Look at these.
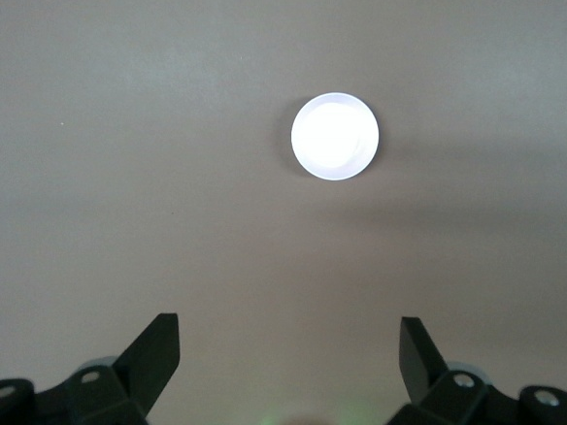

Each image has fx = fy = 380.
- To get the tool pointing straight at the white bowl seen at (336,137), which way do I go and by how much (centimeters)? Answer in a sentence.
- The gripper is lined up with the white bowl seen at (336,137) once it moves 4.3 centimetres right and 11.4 centimetres up.
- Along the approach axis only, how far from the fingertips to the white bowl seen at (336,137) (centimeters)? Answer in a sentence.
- The along-axis distance from the fingertips to the white bowl seen at (336,137) works out to 40.1 centimetres.
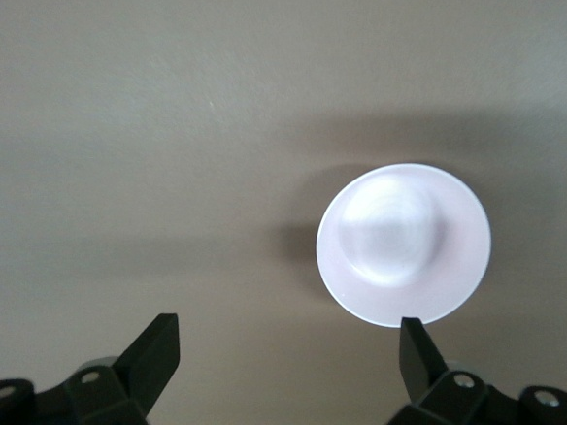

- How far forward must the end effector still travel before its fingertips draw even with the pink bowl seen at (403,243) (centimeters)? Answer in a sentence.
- The approach-axis offset between the TCP and the pink bowl seen at (403,243) is 13.7 centimetres.
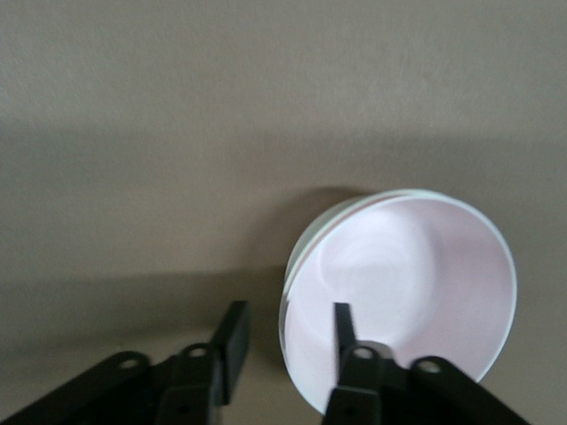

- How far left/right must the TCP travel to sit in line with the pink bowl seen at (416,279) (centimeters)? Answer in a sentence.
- The TCP must translate sideways to align with the pink bowl seen at (416,279), by 6.9 centimetres right.
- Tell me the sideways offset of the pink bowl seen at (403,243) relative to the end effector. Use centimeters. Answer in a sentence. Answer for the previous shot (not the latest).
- The left/right displacement of the pink bowl seen at (403,243) relative to the tool tip is 8.1 centimetres right.
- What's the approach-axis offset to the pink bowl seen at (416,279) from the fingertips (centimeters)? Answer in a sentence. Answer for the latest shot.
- Along the gripper's pointing direction, the pink bowl seen at (416,279) lies ahead of the fingertips by 5.2 centimetres.
